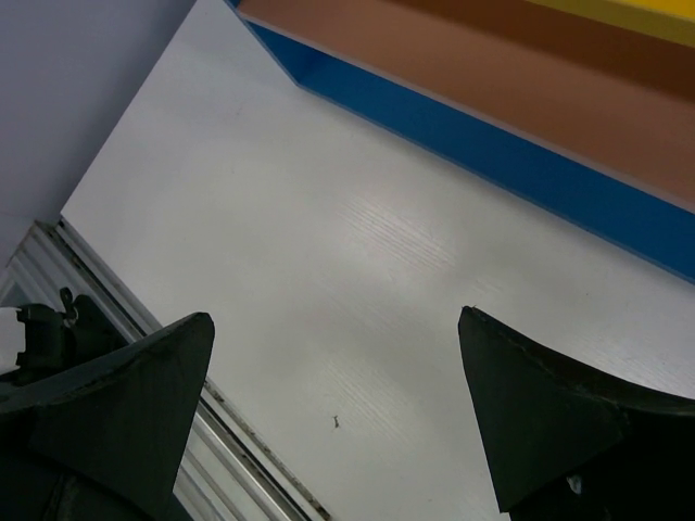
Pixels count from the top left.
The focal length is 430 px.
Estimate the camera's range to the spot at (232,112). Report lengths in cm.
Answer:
Depth: 57.6 centimetres.
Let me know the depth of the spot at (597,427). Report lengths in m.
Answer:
Roughly 0.066 metres from the viewpoint.
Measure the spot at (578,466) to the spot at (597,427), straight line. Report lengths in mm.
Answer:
My estimate is 11 millimetres.
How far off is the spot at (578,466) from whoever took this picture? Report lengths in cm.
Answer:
7.2 centimetres.
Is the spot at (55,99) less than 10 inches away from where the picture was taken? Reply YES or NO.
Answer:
NO
